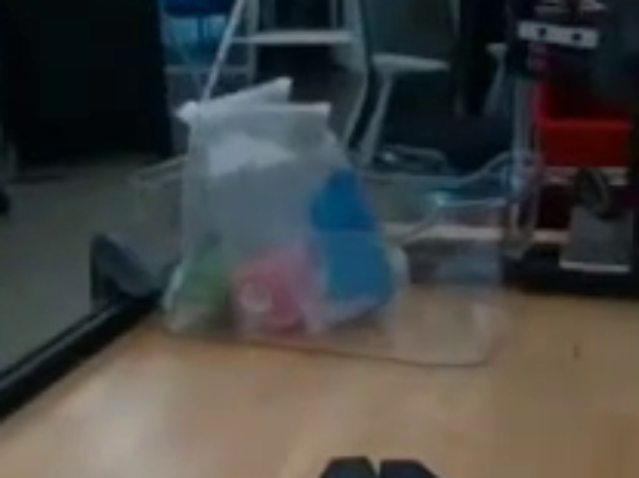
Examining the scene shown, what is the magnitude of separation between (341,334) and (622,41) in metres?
0.25

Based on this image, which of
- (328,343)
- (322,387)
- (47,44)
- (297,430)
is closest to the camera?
(297,430)

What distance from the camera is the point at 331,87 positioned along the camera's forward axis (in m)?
5.17

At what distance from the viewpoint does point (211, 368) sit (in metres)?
0.62

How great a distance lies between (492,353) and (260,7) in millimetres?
4764

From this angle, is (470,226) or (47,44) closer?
(470,226)

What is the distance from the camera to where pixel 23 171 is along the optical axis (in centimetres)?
472.5

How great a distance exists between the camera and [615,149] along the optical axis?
6.502ft

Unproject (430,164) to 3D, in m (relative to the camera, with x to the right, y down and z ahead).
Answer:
(0.353, -0.231, 3.256)

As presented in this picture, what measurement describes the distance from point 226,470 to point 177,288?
8.29 inches

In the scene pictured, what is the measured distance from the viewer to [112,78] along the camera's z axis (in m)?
4.84

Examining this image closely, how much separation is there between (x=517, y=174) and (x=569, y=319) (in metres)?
1.43

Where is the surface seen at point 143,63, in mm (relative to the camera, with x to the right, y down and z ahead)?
(-864, -850, 4969)

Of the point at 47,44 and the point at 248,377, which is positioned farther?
the point at 47,44

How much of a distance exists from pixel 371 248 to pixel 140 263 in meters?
0.17

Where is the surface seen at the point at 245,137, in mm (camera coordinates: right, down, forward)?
(-49, -65, 659)

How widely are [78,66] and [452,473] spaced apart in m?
4.46

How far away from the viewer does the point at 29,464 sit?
1.652 ft

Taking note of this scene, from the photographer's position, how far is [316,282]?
0.66 meters

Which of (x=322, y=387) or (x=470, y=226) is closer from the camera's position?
(x=322, y=387)

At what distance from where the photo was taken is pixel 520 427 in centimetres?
53.0

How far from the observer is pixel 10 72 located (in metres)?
4.47

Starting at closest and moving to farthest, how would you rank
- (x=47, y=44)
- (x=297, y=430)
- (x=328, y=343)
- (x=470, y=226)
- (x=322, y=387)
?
(x=297, y=430), (x=322, y=387), (x=328, y=343), (x=470, y=226), (x=47, y=44)
